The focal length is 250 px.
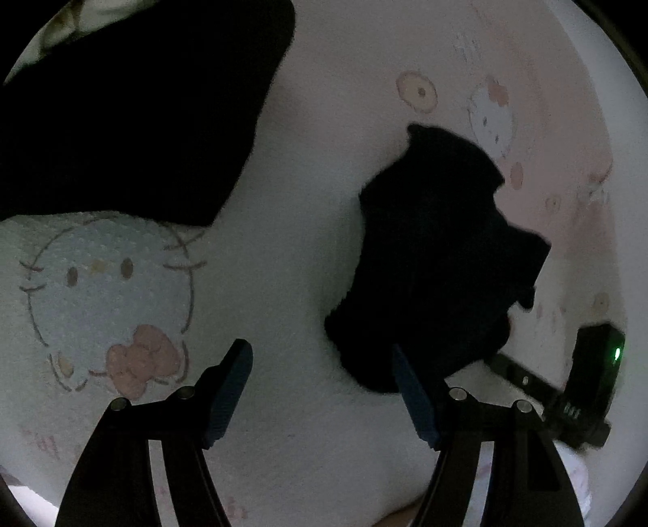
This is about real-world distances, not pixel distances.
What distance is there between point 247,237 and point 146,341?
91 mm

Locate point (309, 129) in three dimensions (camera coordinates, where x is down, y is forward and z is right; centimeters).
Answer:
(-13.3, 20.0, -1.1)

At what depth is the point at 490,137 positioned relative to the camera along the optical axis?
1.037ft

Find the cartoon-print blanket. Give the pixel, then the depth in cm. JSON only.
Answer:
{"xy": [284, 284], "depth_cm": 15.8}

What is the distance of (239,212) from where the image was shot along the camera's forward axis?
0.156 m

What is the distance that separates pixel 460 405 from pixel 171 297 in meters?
0.149

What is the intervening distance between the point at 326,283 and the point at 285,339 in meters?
0.048

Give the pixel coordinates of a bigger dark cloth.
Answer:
(133,114)

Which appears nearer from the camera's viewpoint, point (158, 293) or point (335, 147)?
point (158, 293)

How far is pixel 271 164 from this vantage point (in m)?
0.177

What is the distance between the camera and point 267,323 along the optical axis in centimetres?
14.8

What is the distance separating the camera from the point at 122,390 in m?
0.098

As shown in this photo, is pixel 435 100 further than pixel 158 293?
Yes

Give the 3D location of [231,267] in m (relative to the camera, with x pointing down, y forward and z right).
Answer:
(-0.005, 0.145, -0.055)

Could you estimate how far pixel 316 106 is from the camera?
206 millimetres

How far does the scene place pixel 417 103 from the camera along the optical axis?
0.820 feet

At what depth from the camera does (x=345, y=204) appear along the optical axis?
197mm

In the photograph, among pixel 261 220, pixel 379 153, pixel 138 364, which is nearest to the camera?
pixel 138 364

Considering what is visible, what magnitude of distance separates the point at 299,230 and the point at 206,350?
101mm
